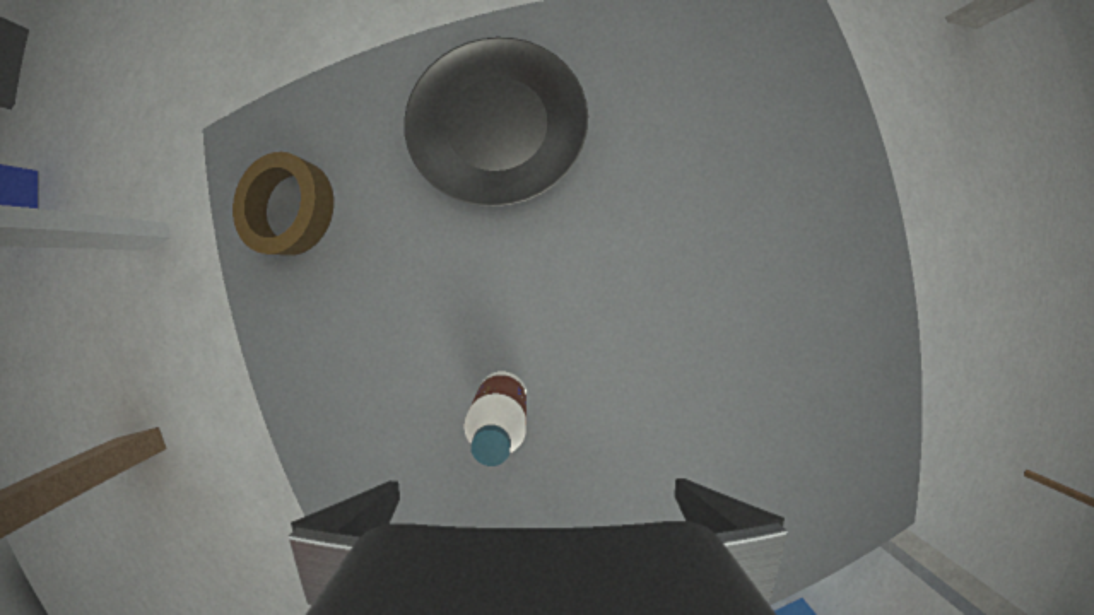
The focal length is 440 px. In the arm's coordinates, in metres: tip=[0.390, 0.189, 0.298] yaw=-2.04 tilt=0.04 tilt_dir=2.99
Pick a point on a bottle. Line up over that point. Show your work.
Bottle: pixel (496, 419)
Where the gripper would land: (532, 347)
Gap right in the picture: about -0.028 m
Gap up in the picture: about -0.037 m
Picture right, in the arm's axes = (cos(yaw), sin(yaw)) = (cos(-2.04), sin(-2.04)) = (-0.452, -0.892)
Picture up, in the arm's axes = (-sin(yaw), cos(yaw)) = (0.892, -0.452)
Move = gap right * picture right + gap up * picture up = -0.028 * (-0.452, -0.892) + (-0.037) * (0.892, -0.452) = (-0.020, 0.042) m
New position = tip + move = (0.390, 0.189) + (-0.020, 0.042) = (0.370, 0.231) m
Distance to move = sqrt((-0.020)^2 + 0.042^2) = 0.047 m
Already lined up (within 0.02 m)? 0.047 >= 0.02, so no
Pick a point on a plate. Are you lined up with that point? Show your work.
Plate: pixel (496, 122)
Where the gripper would land: (532, 347)
Gap right in the picture: about -0.037 m
Gap up in the picture: about 0.240 m
Picture right, in the arm's axes = (cos(yaw), sin(yaw)) = (cos(-2.04), sin(-2.04)) = (-0.452, -0.892)
Picture up, in the arm's axes = (-sin(yaw), cos(yaw)) = (0.892, -0.452)
Move = gap right * picture right + gap up * picture up = -0.037 * (-0.452, -0.892) + 0.240 * (0.892, -0.452) = (0.231, -0.075) m
New position = tip + move = (0.390, 0.189) + (0.231, -0.075) = (0.621, 0.114) m
Distance to move = sqrt(0.231^2 + (-0.075)^2) = 0.243 m
Lined up (within 0.02 m)? 0.243 >= 0.02, so no
